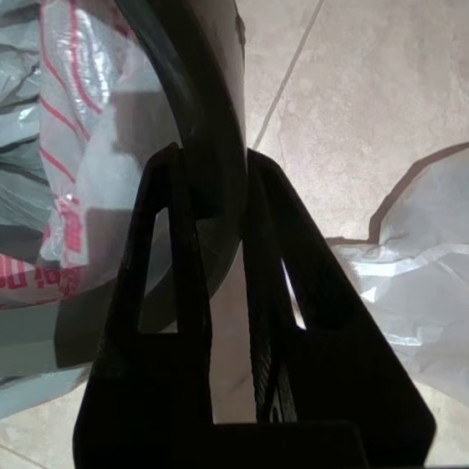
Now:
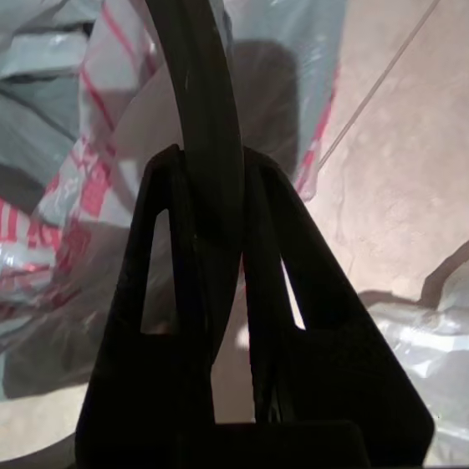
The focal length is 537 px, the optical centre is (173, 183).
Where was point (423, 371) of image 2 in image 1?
[371, 296]
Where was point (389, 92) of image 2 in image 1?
[306, 63]
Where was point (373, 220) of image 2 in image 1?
[314, 177]
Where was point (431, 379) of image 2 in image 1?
[379, 302]
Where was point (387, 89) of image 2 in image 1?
[304, 61]
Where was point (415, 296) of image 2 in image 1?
[363, 236]
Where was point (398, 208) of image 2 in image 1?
[334, 163]
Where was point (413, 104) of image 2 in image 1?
[329, 69]
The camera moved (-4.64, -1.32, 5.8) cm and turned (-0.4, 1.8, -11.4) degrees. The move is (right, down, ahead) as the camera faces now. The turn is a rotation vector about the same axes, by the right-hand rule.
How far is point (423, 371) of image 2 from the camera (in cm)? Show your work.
Same point in image 1: (371, 296)
Lens distortion: small
Without the rotation = (371, 296) rotated by (0.4, -1.8, 11.4) degrees = (326, 326)
Disparity in x = 326 − 423 = -97 px
Pixels from centre = 326 − 173 = 153 px
Depth = (focal length × move right − pixels from centre × move ahead) ÷ disparity = (537 × (-4.64) − 153 × 5.8) ÷ (-97) = (-2491.68 − 887.4) ÷ (-97) = -3379.08 ÷ (-97) = 34.8 cm
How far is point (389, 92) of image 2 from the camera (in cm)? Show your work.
Same point in image 1: (306, 63)
Lens distortion: small
Without the rotation = (306, 63) rotated by (0.4, -1.8, 11.4) degrees = (310, 87)
Disparity in x = 310 − 389 = -79 px
Pixels from centre = 310 − 173 = 137 px
Depth = (focal length × move right − pixels from centre × move ahead) ÷ disparity = (537 × (-4.64) − 137 × 5.8) ÷ (-79) = (-2491.68 − 794.6) ÷ (-79) = -3286.28 ÷ (-79) = 41.6 cm
